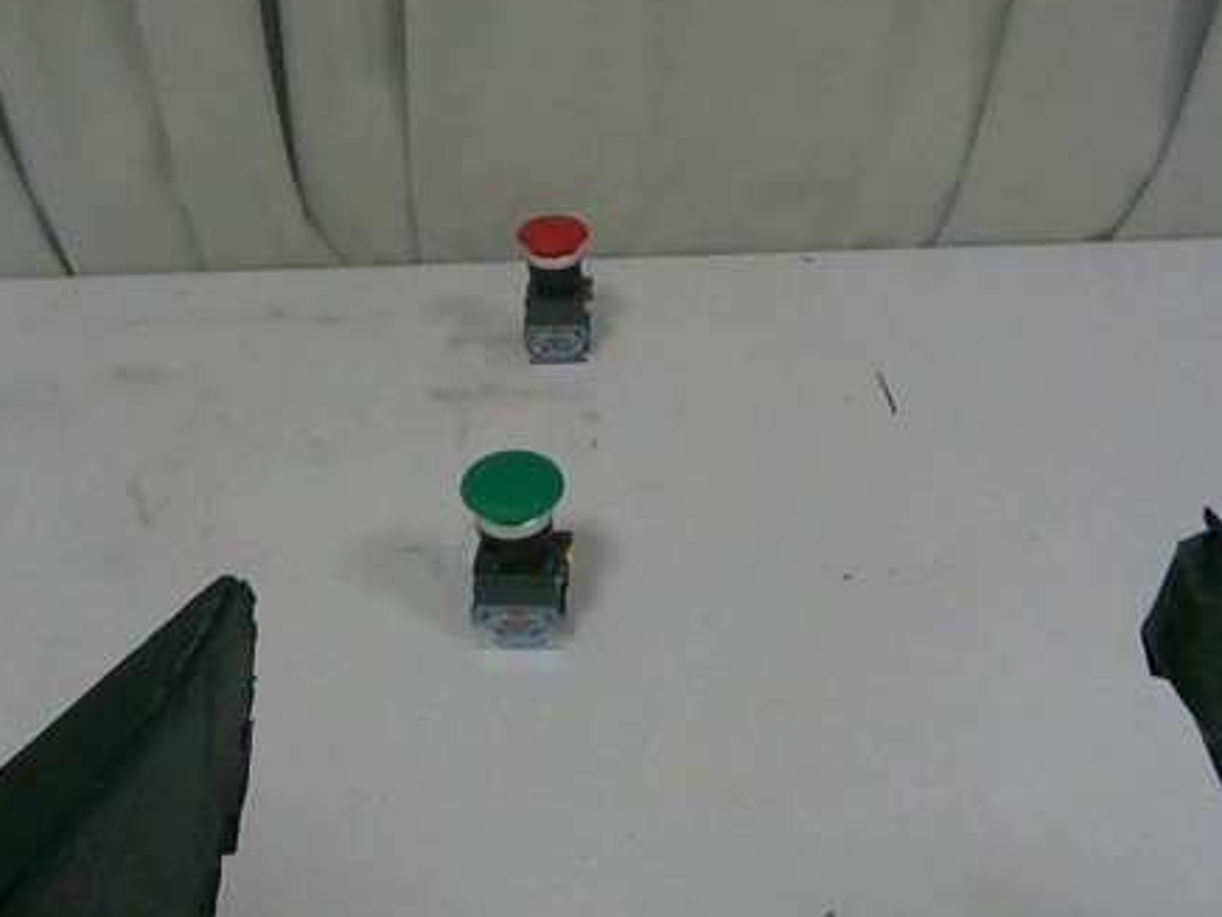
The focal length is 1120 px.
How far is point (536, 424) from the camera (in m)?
0.560
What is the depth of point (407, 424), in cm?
56.3
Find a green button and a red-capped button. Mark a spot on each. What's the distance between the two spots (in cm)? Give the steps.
Green button: at (508, 486), depth ≈ 40.2 cm
Red-capped button: at (553, 234), depth ≈ 58.0 cm
Offset across the image ≈ 10.7 cm
Depth offset = 58.0 - 40.2 = 17.8 cm
Distance = √(offset across the image² + depth offset²) = √(10.7² + 17.8²) = 20.8 cm
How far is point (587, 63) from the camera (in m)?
0.624
